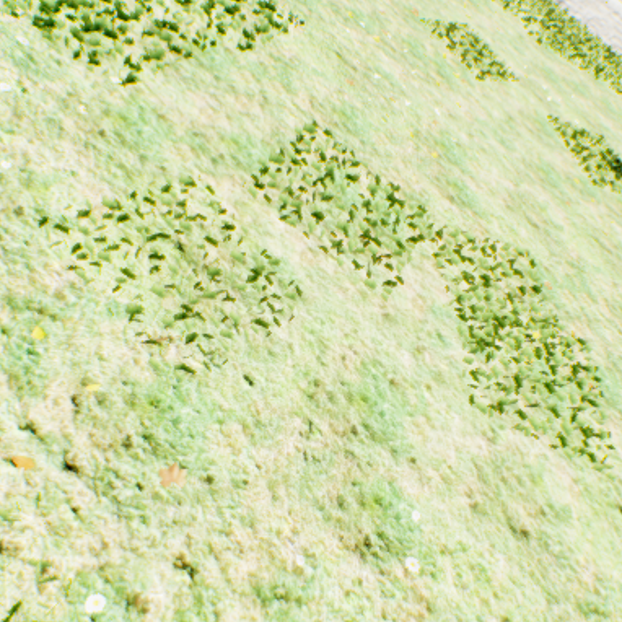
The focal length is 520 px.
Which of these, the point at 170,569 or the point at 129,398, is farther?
the point at 129,398

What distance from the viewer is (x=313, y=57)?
615 cm

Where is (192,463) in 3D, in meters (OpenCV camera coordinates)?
(-0.63, 0.83, 2.76)

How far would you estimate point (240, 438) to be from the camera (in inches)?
117

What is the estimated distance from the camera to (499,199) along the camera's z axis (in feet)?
20.5

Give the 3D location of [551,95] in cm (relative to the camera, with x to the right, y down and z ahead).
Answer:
(431, -379, 954)

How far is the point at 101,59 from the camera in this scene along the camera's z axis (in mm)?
4454

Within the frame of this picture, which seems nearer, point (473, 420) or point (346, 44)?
point (473, 420)

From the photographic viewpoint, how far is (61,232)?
3296 millimetres

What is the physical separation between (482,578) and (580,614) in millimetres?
823

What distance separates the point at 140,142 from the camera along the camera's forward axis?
13.4 feet

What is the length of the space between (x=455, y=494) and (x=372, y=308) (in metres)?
1.53

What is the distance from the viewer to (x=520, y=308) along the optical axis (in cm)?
494

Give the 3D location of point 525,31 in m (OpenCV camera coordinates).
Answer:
(4.44, -5.66, 11.17)

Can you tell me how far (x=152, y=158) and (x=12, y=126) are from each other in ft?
2.87

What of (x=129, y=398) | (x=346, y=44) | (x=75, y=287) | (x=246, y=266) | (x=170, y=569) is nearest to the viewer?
(x=170, y=569)

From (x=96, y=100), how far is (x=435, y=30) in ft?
20.6

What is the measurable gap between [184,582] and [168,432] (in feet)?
2.54

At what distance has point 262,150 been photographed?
4.70 m

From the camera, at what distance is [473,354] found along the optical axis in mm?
4336

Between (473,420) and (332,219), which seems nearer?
(473,420)

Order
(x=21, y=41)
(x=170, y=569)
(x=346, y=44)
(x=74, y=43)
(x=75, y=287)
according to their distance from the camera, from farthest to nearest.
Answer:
(x=346, y=44) → (x=74, y=43) → (x=21, y=41) → (x=75, y=287) → (x=170, y=569)

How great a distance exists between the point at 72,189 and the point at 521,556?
12.6 feet
